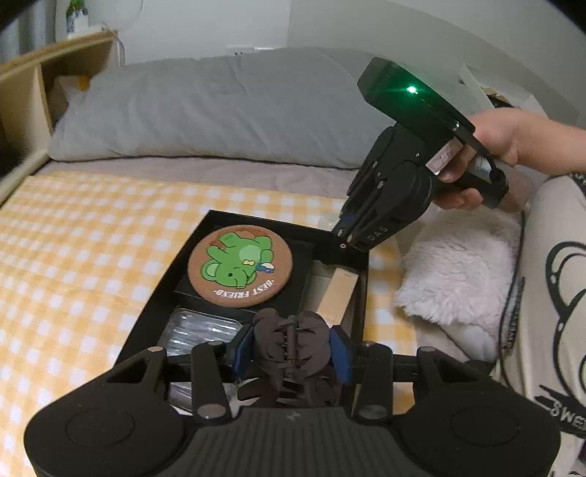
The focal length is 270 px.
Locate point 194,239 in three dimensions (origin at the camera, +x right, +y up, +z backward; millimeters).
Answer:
(-100, 29, -263)

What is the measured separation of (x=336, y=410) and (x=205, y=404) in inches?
1.34

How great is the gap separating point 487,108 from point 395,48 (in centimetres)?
30.7

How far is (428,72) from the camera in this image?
1.729 feet

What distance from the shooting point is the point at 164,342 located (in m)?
0.221

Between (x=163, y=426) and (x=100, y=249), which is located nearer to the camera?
(x=163, y=426)

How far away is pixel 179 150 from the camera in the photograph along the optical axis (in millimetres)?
477

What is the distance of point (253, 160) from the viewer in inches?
20.19

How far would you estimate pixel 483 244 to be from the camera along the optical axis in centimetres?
24.2

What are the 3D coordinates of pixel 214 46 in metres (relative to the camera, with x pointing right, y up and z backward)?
(-0.234, 0.660, -0.591)

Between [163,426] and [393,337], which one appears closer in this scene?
[163,426]

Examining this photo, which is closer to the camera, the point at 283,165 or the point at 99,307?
the point at 99,307

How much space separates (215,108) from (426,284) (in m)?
0.478

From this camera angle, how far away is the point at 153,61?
53.5 centimetres

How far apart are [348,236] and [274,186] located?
24.9cm

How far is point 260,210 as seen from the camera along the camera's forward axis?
1.312 ft

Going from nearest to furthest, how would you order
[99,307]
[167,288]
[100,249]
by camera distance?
[167,288]
[99,307]
[100,249]

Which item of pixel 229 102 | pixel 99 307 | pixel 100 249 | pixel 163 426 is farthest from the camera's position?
pixel 229 102

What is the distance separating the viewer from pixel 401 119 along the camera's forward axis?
141 millimetres

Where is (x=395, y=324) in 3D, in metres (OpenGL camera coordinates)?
(0.112, -0.062, -0.281)

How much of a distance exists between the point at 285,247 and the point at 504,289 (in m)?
0.236

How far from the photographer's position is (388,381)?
0.241 ft

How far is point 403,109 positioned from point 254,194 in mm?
319
